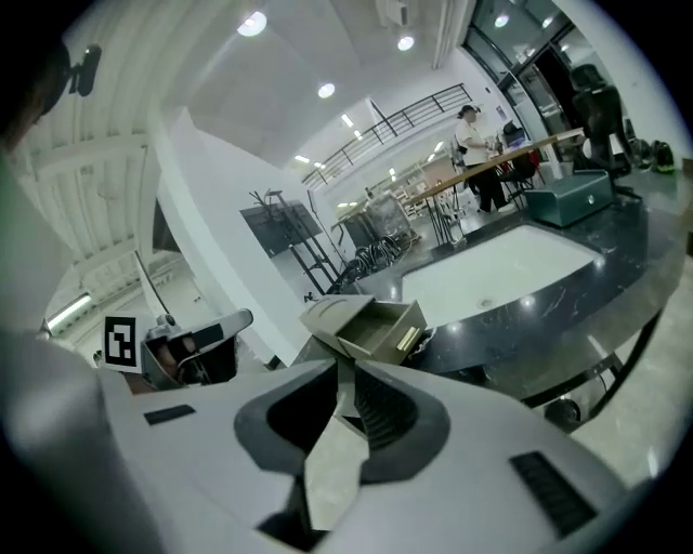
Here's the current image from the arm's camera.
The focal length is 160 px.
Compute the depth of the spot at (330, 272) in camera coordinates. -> 2.508m
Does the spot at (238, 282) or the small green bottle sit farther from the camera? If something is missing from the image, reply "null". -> null
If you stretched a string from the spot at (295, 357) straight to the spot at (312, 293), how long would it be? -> 0.768m
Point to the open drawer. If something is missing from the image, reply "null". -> (378, 325)
